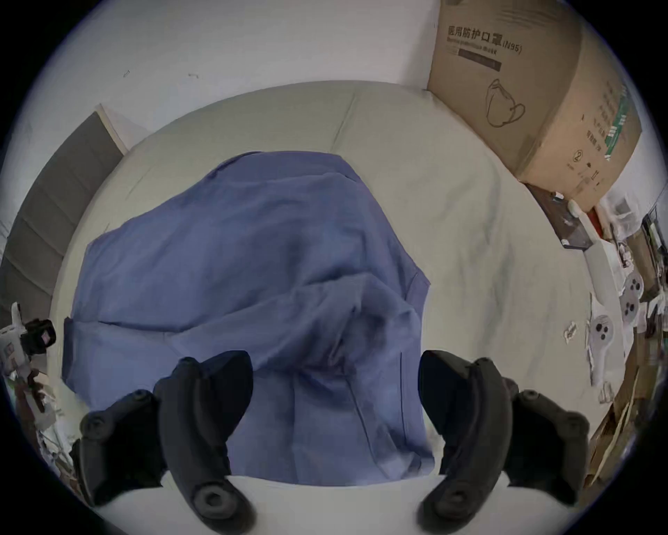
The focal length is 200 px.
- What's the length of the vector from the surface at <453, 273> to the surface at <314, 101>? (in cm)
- 49.2 centimeters
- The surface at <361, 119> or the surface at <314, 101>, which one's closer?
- The surface at <361, 119>
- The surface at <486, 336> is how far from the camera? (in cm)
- 14.5 centimeters
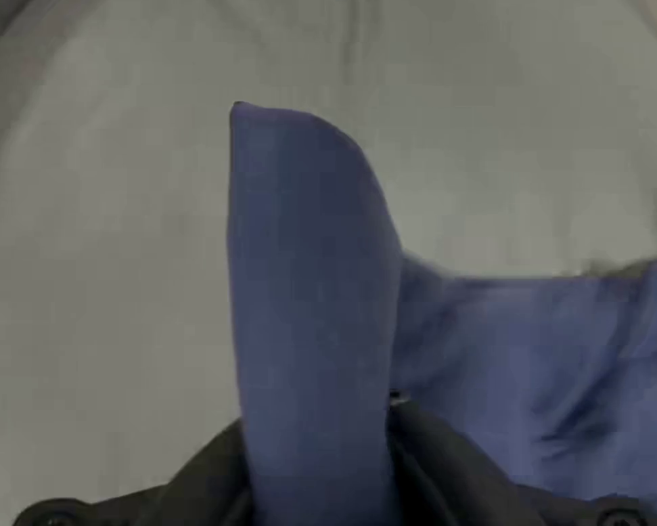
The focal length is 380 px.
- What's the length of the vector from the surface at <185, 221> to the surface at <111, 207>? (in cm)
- 6.2 centimeters
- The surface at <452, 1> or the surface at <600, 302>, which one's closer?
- The surface at <600, 302>
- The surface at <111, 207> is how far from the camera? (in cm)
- 24.9 centimeters
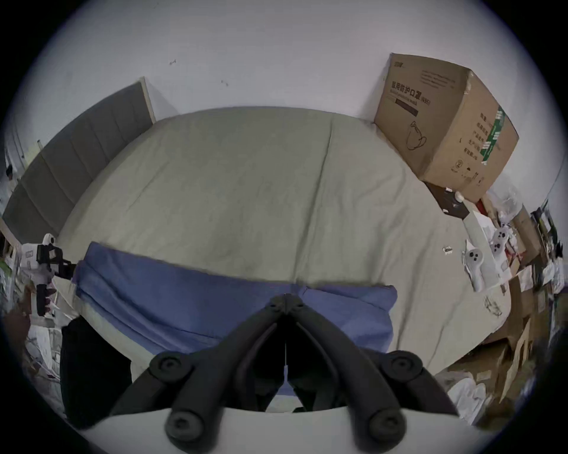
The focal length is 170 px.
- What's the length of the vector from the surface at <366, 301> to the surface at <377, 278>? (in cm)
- 5.5 centimeters
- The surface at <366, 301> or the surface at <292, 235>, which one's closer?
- The surface at <366, 301>
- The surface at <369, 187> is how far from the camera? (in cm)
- 41.4 centimeters
